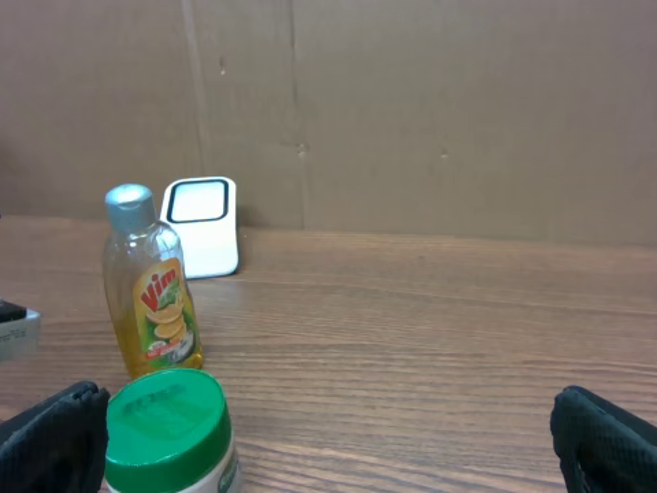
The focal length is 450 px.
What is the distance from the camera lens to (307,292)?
0.496 metres

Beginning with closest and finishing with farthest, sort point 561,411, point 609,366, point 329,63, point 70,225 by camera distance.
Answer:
point 561,411
point 609,366
point 329,63
point 70,225

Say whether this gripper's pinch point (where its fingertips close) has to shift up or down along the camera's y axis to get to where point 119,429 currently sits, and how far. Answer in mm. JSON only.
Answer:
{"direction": "down", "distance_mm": 57}

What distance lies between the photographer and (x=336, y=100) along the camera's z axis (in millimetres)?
576

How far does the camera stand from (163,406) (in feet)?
0.781

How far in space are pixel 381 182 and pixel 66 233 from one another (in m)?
0.478

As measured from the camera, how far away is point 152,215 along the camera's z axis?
331 mm

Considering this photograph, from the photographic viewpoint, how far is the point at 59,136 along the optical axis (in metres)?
0.692

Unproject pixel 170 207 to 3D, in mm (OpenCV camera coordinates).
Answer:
(-192, -48, 547)

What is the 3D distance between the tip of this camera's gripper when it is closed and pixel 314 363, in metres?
0.303

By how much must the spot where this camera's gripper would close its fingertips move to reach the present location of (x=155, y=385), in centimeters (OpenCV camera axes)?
(-10.0, 4.4, 15.7)

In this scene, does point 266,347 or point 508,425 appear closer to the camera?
point 508,425

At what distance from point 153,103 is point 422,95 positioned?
14.74 inches

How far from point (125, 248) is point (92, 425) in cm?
25.4

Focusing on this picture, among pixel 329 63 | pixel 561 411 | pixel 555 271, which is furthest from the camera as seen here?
pixel 329 63

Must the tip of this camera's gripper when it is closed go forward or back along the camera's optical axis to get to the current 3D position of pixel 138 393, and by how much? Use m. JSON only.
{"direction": "forward", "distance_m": 0.152}

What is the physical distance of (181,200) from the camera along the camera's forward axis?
1.821 feet

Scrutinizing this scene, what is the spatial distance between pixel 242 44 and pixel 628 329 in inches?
21.50

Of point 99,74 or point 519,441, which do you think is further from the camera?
point 99,74

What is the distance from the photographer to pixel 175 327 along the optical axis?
0.348m

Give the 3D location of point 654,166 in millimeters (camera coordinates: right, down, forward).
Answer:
(397, -98, 523)

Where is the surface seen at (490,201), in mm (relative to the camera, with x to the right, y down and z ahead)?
(217, -60, 586)

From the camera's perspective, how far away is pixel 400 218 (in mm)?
624

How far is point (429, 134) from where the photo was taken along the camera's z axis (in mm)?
568

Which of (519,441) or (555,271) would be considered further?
(555,271)

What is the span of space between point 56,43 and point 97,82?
74 mm

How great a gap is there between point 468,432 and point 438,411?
27 mm
